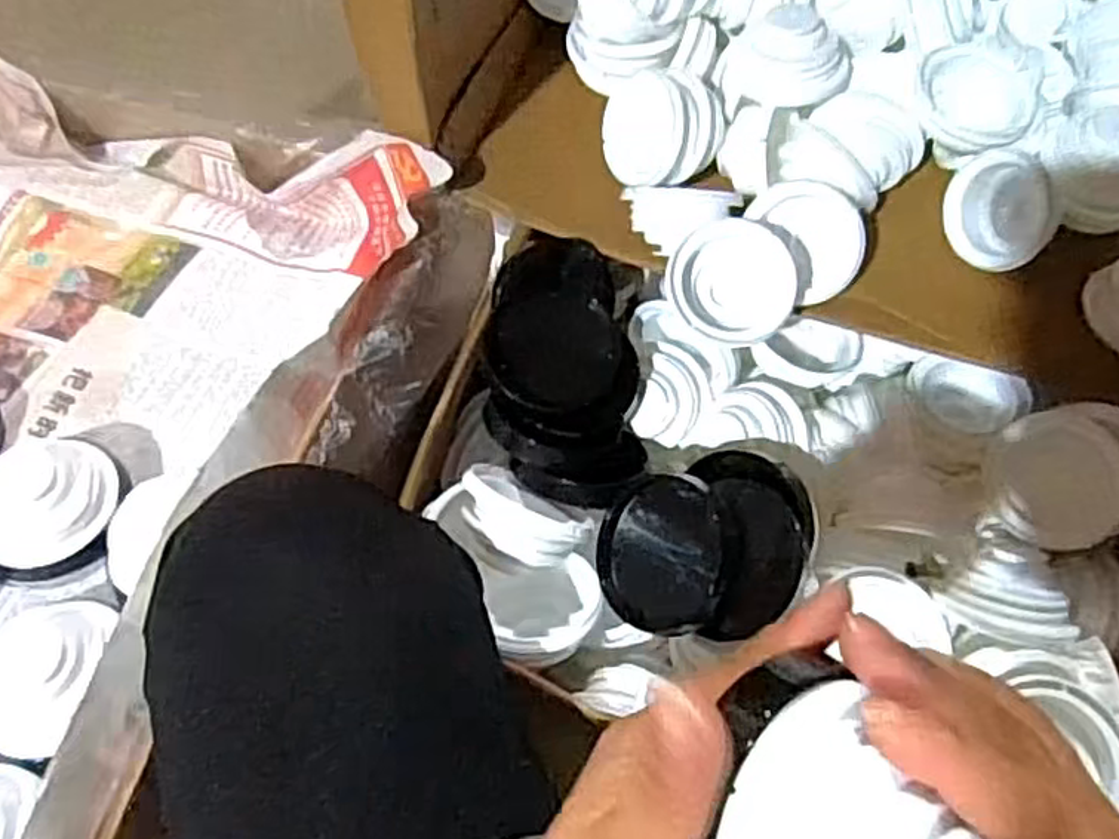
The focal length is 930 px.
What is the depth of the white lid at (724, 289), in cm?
59.6
